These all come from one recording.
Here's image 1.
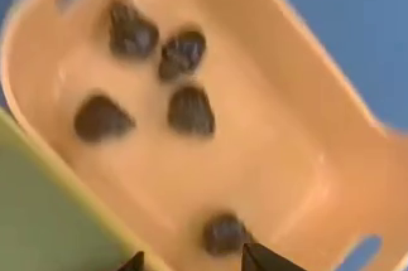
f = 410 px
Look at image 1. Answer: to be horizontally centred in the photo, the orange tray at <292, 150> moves left.
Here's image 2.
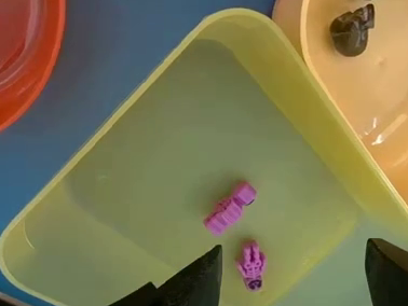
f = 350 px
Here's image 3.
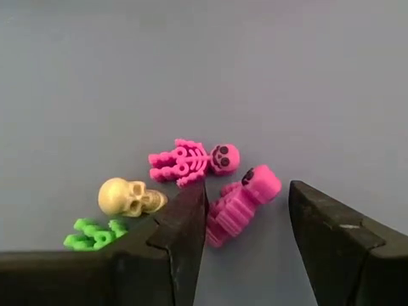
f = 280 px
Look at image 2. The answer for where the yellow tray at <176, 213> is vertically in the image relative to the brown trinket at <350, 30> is down.
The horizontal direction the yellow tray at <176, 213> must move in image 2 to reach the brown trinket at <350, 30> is right.
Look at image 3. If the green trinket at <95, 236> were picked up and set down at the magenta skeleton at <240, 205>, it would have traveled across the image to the right.
